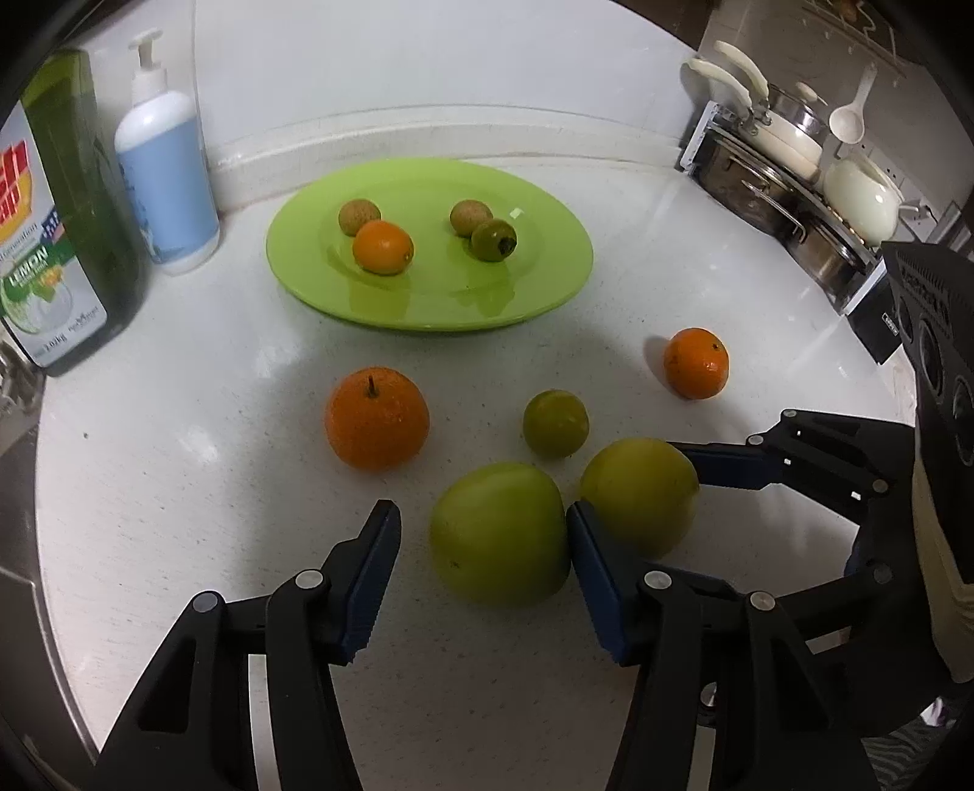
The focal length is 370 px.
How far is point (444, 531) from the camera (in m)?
0.108
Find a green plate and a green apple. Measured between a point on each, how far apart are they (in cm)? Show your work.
Green plate: at (448, 292), depth ≈ 20.4 cm
Green apple: at (498, 533), depth ≈ 10.2 cm
Gap in the image plane ≈ 10.5 cm
Depth gap = 20.4 - 10.2 = 10.2 cm
Straight-line distance = sqrt(gap in the image plane^2 + depth gap^2) = sqrt(10.5^2 + 10.2^2) = 14.6 cm
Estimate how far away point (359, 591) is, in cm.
7.4
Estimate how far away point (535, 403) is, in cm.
15.6
